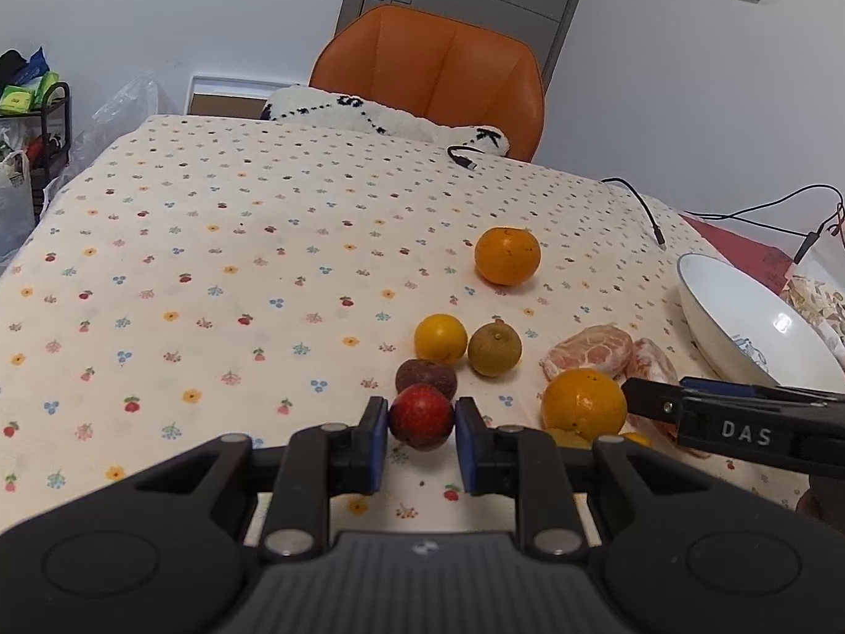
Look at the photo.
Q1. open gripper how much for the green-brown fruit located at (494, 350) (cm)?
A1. 2.8 cm

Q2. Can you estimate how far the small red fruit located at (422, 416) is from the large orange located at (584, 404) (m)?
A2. 0.079 m

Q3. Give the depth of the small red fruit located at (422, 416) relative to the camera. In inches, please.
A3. 5.8 in

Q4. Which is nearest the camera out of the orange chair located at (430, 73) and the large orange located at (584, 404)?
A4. the large orange

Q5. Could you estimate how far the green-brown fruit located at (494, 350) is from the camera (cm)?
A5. 21.5 cm

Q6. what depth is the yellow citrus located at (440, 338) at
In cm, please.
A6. 21.2 cm

